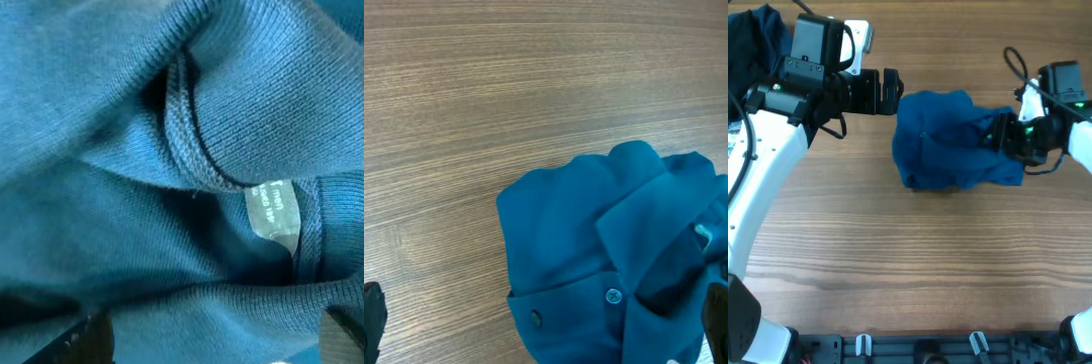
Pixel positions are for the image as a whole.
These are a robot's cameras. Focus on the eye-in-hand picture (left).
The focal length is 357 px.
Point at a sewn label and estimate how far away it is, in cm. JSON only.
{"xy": [274, 207], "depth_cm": 11.6}
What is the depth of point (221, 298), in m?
0.115
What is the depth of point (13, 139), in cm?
10.9
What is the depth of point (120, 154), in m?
0.102
